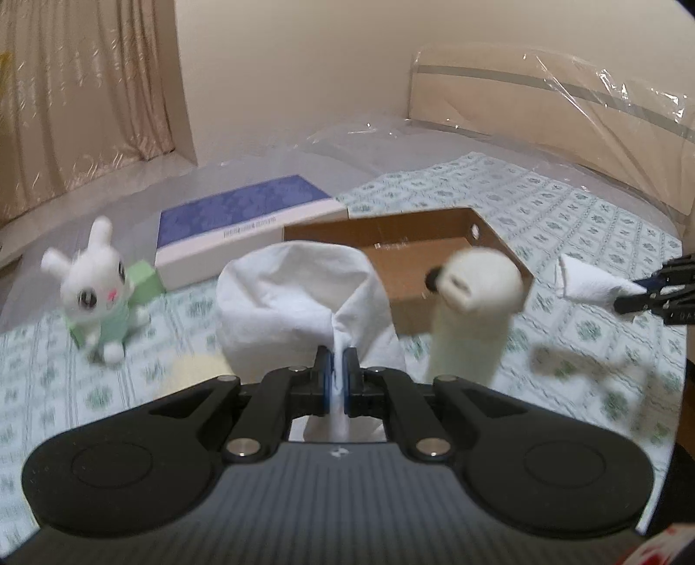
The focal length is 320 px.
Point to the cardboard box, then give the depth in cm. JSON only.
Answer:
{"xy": [417, 265], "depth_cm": 51.9}

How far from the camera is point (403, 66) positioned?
151.5cm

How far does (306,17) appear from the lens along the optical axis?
3.622 ft

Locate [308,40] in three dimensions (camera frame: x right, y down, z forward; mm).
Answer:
(-135, -1051, 1171)

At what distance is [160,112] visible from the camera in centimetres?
146.2

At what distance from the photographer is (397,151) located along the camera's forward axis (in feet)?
3.560

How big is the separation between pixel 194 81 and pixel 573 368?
4.567ft

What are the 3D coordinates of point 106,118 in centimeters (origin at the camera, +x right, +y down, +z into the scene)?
(-132.8, -89.9, 134.0)

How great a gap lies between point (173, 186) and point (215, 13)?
73.2 centimetres

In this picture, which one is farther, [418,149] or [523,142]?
[523,142]

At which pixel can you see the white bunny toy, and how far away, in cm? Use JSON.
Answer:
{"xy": [98, 278], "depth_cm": 33.4}

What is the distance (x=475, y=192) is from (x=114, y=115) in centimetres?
188.2

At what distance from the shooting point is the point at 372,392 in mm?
98

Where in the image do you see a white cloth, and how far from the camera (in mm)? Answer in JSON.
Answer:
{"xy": [300, 296], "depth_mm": 163}

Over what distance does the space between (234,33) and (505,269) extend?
4.415 feet

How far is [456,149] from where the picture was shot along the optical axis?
1.123 m

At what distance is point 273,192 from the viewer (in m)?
0.681

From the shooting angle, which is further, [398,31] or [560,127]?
[398,31]

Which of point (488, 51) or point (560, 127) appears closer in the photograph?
point (560, 127)

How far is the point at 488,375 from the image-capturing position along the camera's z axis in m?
0.246
